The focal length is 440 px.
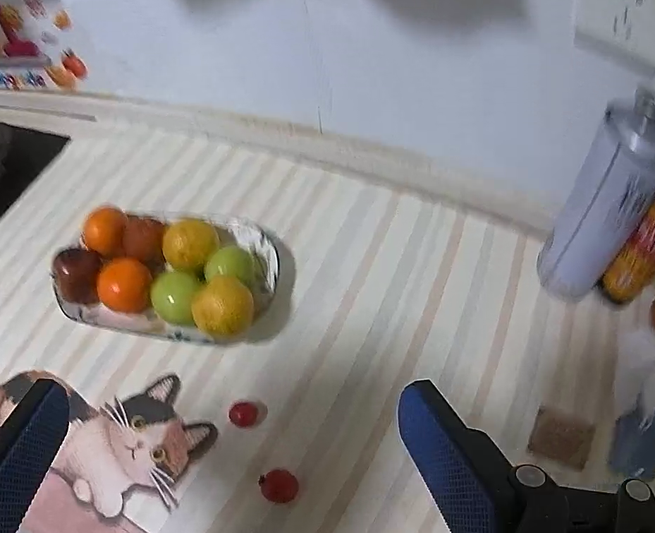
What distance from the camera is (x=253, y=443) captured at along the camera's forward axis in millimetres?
383

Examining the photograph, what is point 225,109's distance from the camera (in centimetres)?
57.5

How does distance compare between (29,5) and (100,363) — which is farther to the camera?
(29,5)

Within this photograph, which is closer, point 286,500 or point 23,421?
point 23,421

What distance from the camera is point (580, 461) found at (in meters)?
0.358

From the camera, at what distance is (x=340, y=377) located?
0.420 metres

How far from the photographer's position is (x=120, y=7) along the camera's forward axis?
464 millimetres

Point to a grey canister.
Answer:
[602, 214]

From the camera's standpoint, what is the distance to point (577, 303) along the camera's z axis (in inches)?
17.89

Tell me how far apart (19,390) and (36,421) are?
443 millimetres

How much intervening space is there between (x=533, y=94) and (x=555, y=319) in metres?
0.237

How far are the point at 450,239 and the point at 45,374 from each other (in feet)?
1.643

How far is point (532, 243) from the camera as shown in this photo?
19.74 inches

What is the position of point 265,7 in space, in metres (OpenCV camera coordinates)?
(-0.054, -0.281, 0.412)

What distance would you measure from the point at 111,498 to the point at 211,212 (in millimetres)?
361

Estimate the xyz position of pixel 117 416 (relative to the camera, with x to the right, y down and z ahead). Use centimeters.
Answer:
(-21.0, 15.7, 39.4)

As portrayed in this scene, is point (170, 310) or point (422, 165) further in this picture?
point (422, 165)

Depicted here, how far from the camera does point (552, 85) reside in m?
0.360
